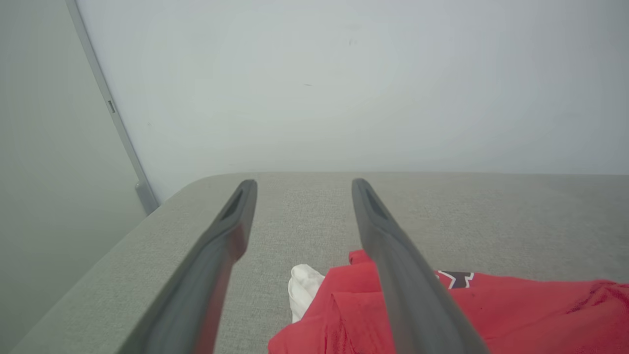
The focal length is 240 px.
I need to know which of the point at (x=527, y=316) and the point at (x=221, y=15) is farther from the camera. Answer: the point at (x=221, y=15)
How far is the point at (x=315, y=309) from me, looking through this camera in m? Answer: The depth is 0.218 metres.
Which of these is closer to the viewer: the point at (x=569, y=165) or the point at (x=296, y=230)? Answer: Pretty sure it's the point at (x=296, y=230).
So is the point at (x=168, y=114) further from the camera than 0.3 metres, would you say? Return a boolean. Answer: true
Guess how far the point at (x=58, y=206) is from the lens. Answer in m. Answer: I'd say 0.587 metres.
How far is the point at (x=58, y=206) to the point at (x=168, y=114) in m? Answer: About 0.369 metres.
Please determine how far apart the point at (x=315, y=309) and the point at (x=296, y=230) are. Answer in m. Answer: Approximately 0.144 metres.
